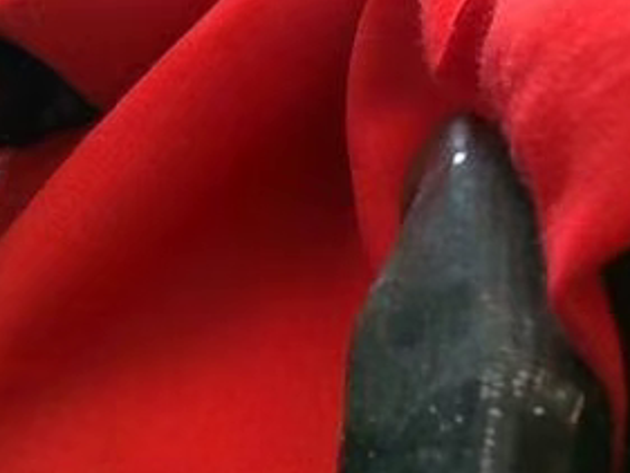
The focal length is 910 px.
### Measure the spot at pixel 373,207 to the spot at pixel 306,23, straight line. In cm, please.
2.7 cm

### camera to the spot at pixel 79,240 distance pls
In cm, please.
11.8 cm

### Is the distance from the camera to the spot at pixel 153,133 greater than the distance to the spot at pixel 595,32? Reply YES or NO.
YES

